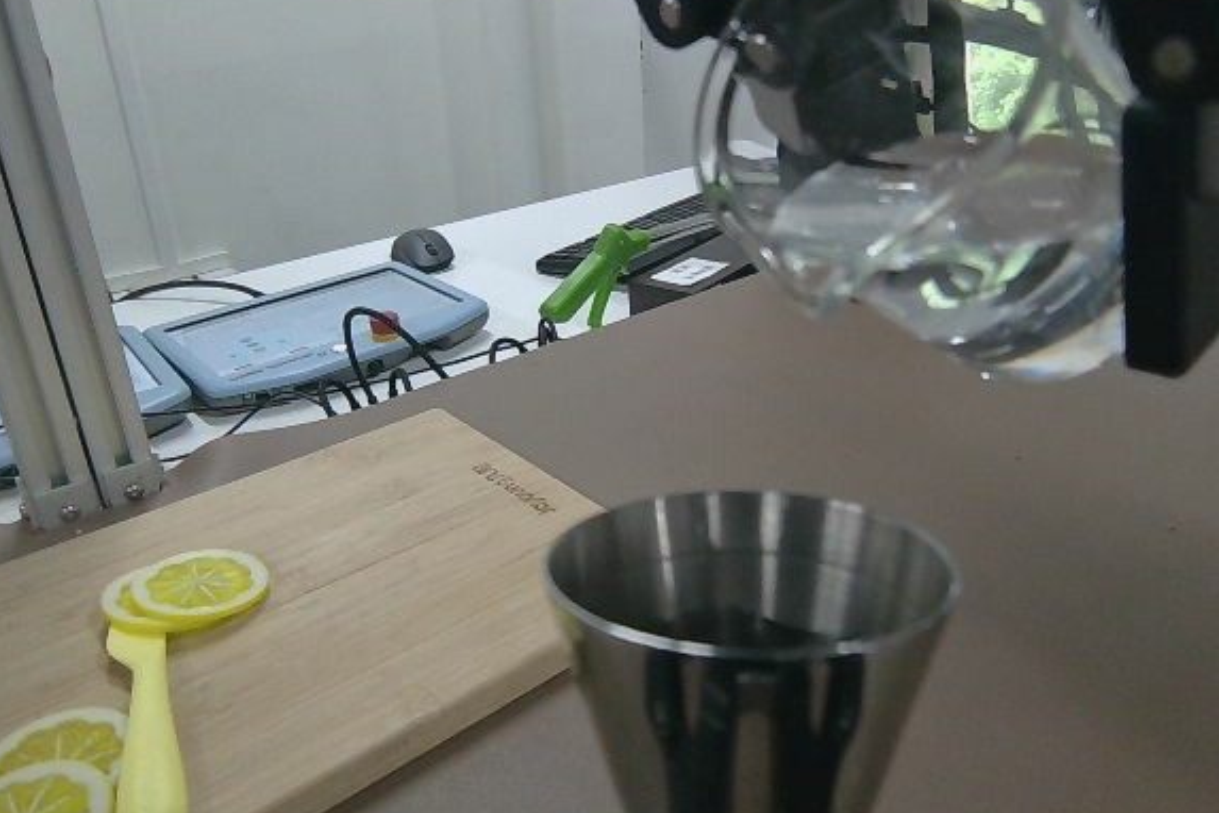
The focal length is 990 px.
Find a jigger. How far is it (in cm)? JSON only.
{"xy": [754, 631], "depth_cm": 13.6}
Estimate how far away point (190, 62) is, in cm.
233.4
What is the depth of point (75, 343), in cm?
51.7
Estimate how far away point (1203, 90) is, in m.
0.126
